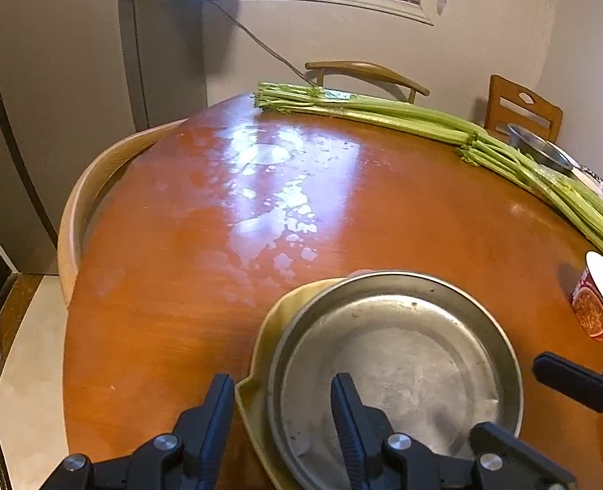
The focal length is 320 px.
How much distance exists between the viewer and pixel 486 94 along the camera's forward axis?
118.7 cm

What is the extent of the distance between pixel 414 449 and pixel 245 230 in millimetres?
232

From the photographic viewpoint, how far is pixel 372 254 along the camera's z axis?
0.882 ft

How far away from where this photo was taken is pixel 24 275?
1083 millimetres

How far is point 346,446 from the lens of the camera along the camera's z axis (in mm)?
80

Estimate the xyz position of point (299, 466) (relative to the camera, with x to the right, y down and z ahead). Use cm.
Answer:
(0.0, 9.3, 10.9)

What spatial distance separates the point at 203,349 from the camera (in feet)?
0.613

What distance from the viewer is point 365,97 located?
19.31 inches

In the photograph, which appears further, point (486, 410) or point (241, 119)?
point (241, 119)

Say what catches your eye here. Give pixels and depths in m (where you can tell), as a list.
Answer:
- round steel plate (395, 368): 0.157 m
- steel bowl (539, 148)
- brown table (186, 261): 0.241 m
- yellow-green dish (259, 338)

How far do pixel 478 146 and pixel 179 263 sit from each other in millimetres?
496

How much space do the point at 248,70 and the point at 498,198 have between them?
1.160 metres

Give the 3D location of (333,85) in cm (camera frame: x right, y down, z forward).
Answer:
(14.3, -69.8, 123.6)

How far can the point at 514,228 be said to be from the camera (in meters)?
0.346

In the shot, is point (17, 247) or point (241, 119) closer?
point (241, 119)

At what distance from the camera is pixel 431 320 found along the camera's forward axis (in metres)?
0.172

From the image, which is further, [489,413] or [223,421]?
[489,413]

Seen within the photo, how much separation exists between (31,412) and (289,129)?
1.178 m
